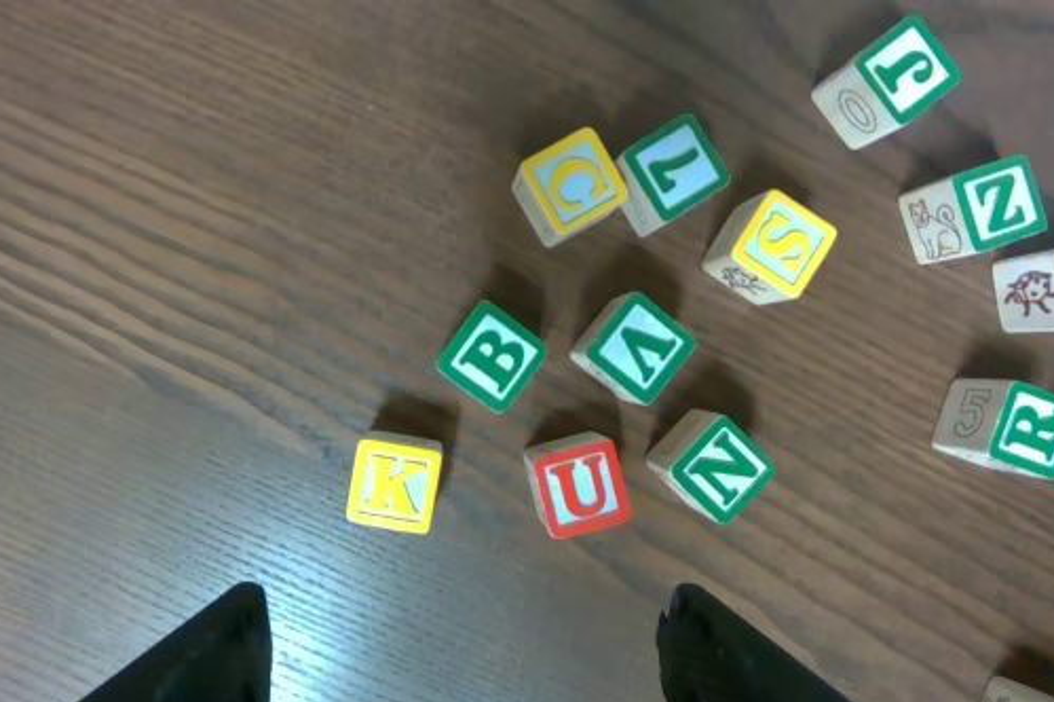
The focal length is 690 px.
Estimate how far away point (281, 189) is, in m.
0.269
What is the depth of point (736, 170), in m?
0.274
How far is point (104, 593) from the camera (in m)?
0.270
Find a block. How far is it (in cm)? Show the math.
Pixel: (632, 349)
Edges: (604, 386), (663, 312)
Apparent size = sqrt((663 - 604)^2 + (386 - 312)^2) = 95 px
Actual size ≈ 3.4 cm
Distance = focal length * actual size / apparent size = 690 * 3.4 / 95 = 24.7 cm
